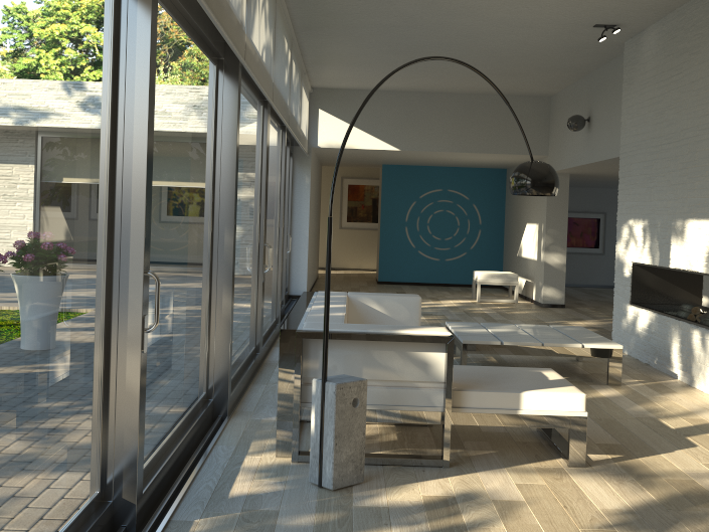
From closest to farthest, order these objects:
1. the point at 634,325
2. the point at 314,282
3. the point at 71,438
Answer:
the point at 71,438, the point at 634,325, the point at 314,282

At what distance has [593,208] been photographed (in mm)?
17407

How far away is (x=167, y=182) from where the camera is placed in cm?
392

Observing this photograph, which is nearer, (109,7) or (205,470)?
(109,7)

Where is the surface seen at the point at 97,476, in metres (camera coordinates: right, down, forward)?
(-0.95, 0.77, 3.32)

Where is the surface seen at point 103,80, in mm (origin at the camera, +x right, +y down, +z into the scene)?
(-898, -661, 3169)

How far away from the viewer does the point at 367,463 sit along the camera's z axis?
14.4ft

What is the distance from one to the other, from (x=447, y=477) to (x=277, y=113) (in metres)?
4.19

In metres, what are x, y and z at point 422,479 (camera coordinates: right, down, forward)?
(0.32, 0.99, 4.19)

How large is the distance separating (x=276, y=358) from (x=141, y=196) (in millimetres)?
4316

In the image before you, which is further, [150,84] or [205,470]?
[205,470]

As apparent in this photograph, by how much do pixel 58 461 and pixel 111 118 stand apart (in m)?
1.23

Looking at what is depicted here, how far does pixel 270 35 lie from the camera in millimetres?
6647

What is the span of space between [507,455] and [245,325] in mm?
2408

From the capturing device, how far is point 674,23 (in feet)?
24.5

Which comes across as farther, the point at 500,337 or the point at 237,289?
the point at 500,337

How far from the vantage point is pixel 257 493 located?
3.90 meters

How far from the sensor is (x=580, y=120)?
1056cm

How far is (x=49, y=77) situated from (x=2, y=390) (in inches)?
36.1

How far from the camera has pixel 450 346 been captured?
4356 millimetres

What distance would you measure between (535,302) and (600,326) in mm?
2639

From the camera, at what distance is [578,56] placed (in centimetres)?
967

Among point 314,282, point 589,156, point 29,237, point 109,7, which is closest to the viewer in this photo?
point 29,237
